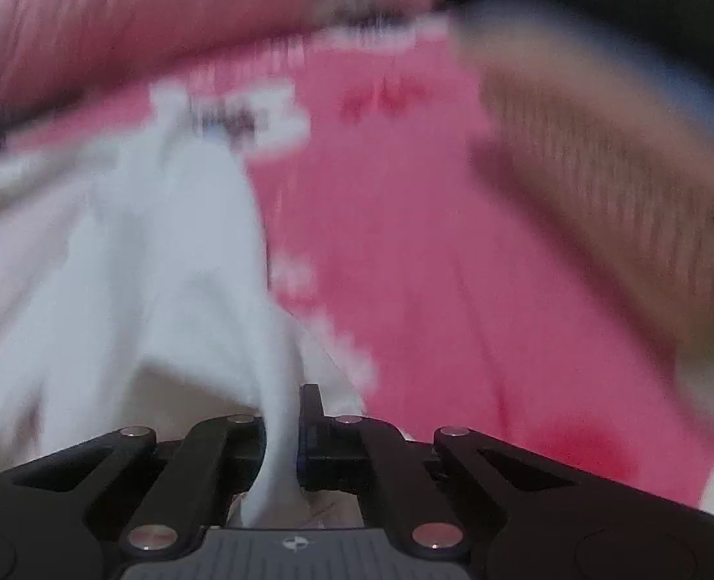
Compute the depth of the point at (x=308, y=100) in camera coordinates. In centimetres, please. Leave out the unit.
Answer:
53.2
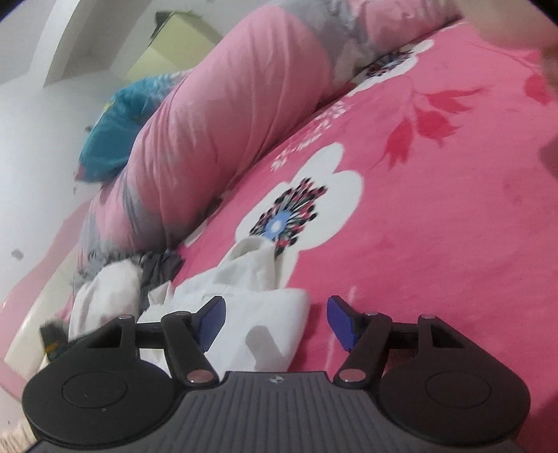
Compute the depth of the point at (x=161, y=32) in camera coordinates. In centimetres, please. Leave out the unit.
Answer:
133.1
